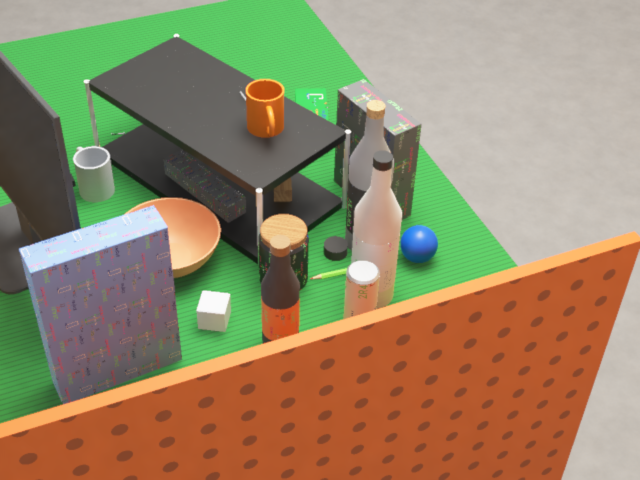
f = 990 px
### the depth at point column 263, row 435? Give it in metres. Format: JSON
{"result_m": 1.37}

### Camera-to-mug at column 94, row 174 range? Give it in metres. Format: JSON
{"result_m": 1.83}

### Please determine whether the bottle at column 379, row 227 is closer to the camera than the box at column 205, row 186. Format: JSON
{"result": true}

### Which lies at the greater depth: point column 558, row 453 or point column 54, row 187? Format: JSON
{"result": "point column 558, row 453"}

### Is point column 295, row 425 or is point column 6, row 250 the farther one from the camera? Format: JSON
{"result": "point column 6, row 250"}

